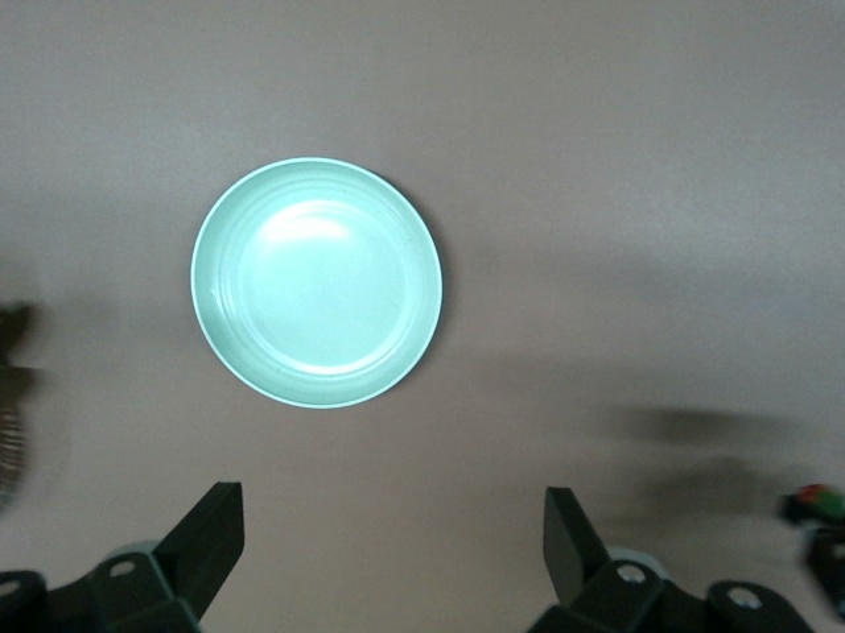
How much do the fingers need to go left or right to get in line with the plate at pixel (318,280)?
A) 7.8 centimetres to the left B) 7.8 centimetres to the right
A
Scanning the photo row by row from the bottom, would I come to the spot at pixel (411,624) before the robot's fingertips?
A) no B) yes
B
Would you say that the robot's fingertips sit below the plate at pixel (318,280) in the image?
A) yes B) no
A
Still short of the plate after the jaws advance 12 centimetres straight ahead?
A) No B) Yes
B
